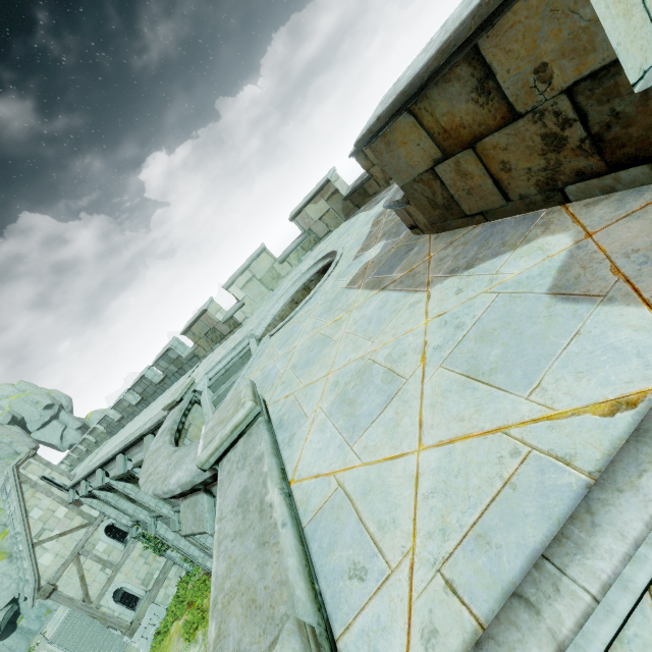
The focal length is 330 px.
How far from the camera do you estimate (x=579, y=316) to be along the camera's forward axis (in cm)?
173

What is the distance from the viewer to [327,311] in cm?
530

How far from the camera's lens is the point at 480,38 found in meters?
2.02

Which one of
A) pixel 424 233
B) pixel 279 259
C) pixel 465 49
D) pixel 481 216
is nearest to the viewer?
pixel 465 49

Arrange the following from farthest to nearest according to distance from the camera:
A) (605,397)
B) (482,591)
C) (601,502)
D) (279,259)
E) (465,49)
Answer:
(279,259) → (465,49) → (605,397) → (482,591) → (601,502)

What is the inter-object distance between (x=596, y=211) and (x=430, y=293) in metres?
1.32

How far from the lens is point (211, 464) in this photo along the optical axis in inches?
142

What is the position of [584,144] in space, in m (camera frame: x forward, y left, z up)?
(2.09, -1.65, 1.16)

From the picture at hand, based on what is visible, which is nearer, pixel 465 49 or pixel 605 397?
pixel 605 397

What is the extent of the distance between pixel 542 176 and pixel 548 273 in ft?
2.89

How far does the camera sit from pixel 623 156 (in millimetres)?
1987

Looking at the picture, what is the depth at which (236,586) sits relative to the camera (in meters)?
2.00

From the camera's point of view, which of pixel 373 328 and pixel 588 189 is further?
pixel 373 328

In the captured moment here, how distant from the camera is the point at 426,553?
1.46 meters

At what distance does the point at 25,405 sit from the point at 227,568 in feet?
196

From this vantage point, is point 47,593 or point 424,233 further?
point 47,593

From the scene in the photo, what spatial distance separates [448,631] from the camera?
3.95 ft

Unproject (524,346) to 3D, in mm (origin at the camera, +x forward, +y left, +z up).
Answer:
(1857, -1129, -119)

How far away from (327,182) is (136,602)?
103ft

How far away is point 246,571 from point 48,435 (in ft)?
197

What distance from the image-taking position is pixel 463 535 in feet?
4.59

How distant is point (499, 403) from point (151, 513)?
23.5 m

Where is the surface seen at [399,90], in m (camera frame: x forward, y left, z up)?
(2.72, -0.62, 1.97)
